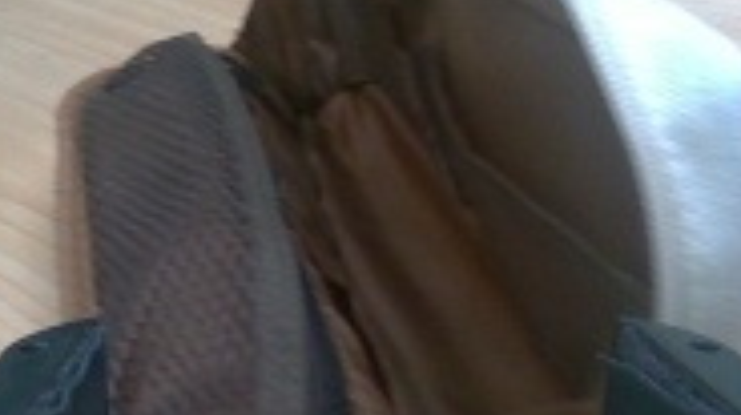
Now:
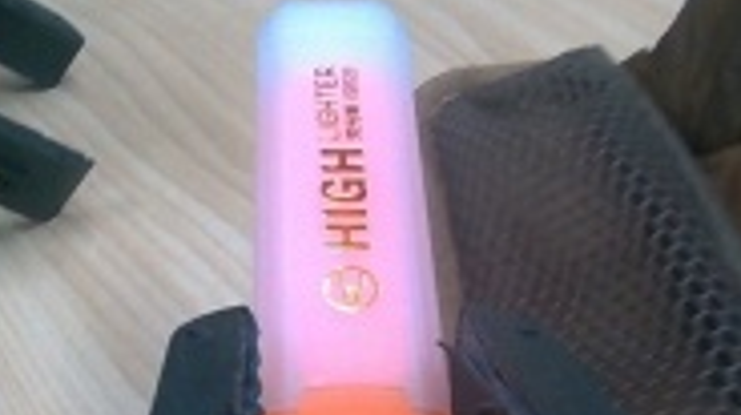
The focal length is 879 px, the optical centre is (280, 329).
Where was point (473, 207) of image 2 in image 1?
[97, 154]
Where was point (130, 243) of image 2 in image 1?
out of view
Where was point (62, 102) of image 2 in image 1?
out of view
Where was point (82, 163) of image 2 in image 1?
out of view
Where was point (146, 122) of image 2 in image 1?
out of view
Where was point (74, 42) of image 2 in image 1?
out of view
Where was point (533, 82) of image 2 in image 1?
[140, 62]
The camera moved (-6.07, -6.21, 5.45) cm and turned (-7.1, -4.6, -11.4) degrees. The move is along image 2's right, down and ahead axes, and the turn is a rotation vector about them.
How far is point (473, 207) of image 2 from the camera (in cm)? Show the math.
In image 1: (97, 154)
Lens distortion: small
Corrected for the turn = (97, 154) rotated by (7.1, 4.6, 11.4) degrees = (214, 14)
Shift in x = 214 - 473 = -259 px
Pixels from centre = 214 - 280 = -66 px
Depth = (focal length * move right - pixels from centre * move ahead) / shift = (879 * (-6.07) - (-66) * 5.45) / (-259) = (-5335.53 - (-359.7)) / (-259) = -4975.83 / (-259) = 19.2 cm
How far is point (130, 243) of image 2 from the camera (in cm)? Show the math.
In image 1: out of view, so can't triangulate
Depth: about 25.5 cm
